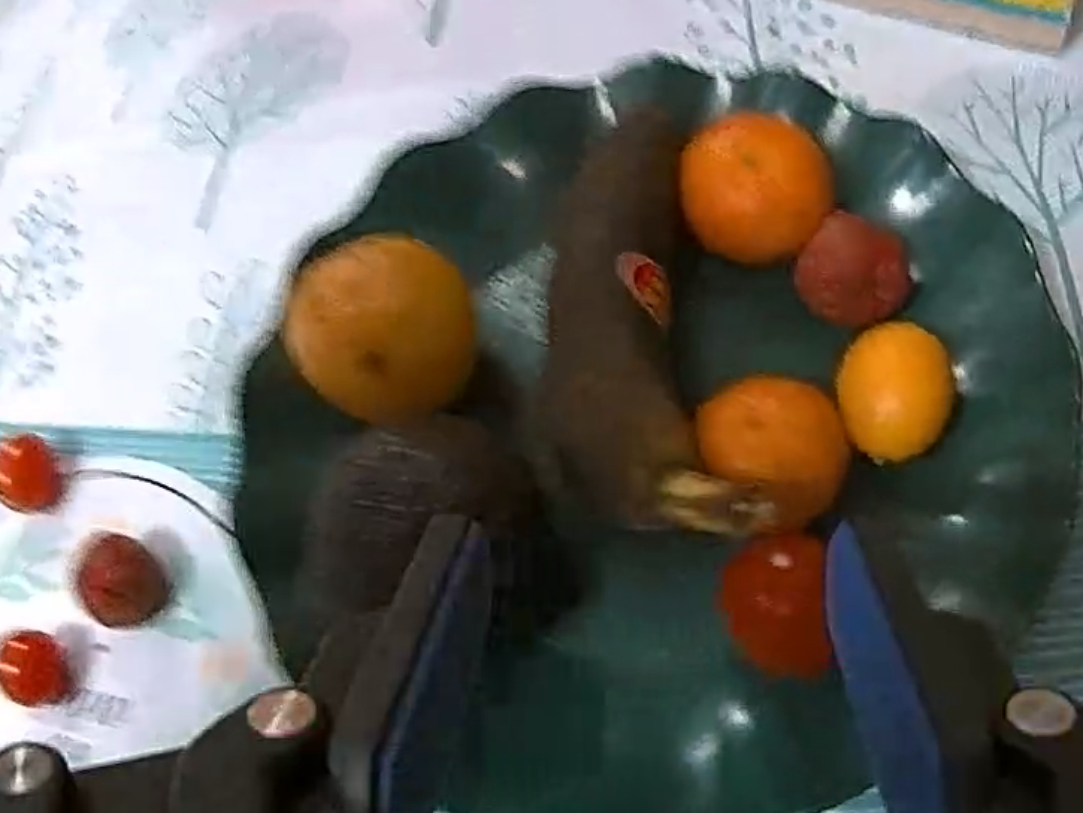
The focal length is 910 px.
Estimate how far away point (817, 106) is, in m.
0.286
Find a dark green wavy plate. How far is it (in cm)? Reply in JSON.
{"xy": [1013, 319], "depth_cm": 23.8}
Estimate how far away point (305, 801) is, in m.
0.070
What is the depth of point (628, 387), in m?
0.220
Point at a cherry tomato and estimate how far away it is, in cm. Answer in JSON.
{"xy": [774, 603], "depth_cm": 20.0}
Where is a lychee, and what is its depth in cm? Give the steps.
Position in the image: (852, 269)
Opposite edges: (802, 248), (908, 301)
Size in the image = sqrt((908 - 802)^2 + (301 - 248)^2) = 119 px
True size: about 3.3 cm
Depth = focal length * true size / size in the image = 910 * 3.3 / 119 = 25.2 cm
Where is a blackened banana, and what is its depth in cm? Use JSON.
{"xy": [610, 363], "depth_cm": 22.6}
